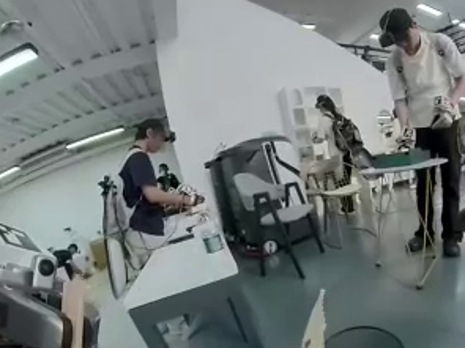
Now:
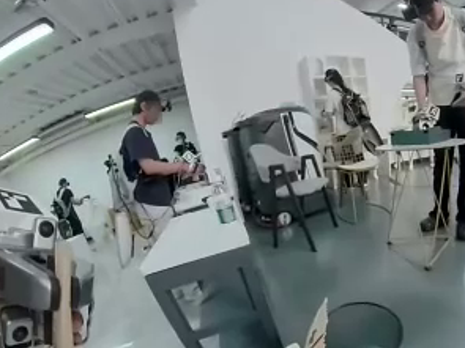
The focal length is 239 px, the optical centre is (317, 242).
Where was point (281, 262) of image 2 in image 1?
[269, 290]
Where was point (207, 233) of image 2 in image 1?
[193, 264]
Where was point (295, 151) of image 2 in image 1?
[278, 180]
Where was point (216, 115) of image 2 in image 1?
[199, 146]
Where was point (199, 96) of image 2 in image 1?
[181, 127]
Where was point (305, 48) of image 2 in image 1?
[283, 79]
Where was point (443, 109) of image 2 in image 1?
[422, 131]
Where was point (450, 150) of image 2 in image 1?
[431, 170]
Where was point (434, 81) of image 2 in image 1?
[413, 104]
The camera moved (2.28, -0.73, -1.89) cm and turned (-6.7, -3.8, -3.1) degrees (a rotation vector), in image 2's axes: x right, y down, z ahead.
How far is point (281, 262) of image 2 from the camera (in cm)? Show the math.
Same point in image 1: (269, 290)
Lens distortion: small
Without the rotation = (269, 290) rotated by (6.7, 3.8, 3.1) degrees = (284, 259)
Disparity in x = 284 - 281 = 3 px, too small to triangulate
Depth by eye: about 162.0 cm
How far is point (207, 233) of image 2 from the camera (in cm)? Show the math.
Same point in image 1: (193, 264)
Lens distortion: too large to triangulate
Depth by eye: about 98.2 cm
